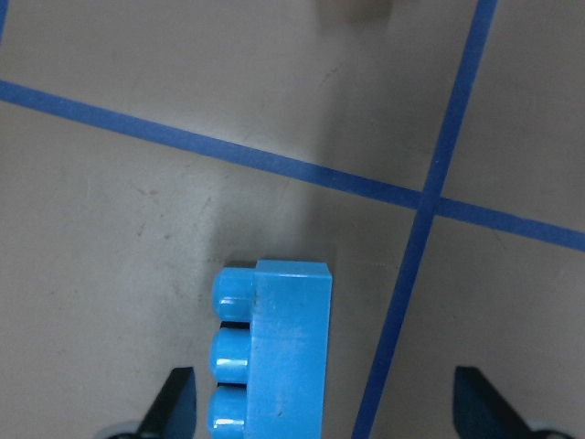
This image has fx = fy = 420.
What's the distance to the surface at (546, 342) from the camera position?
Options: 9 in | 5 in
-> 9 in
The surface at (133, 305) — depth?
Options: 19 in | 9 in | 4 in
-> 9 in
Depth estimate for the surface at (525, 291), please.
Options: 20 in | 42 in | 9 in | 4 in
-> 9 in
